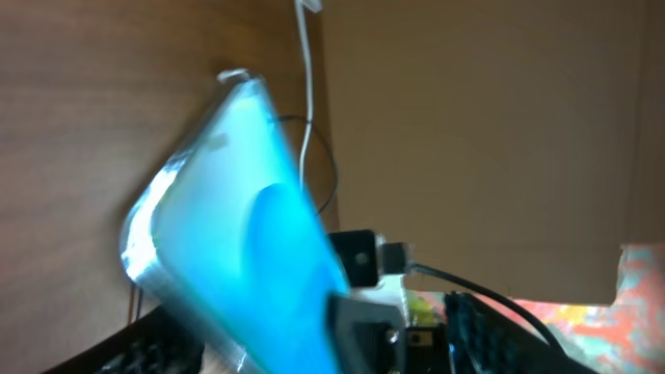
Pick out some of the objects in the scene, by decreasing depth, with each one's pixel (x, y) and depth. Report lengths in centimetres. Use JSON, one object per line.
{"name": "colorful patterned fabric", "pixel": [627, 336], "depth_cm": 201.0}
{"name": "white cable", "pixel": [300, 16], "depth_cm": 71.6}

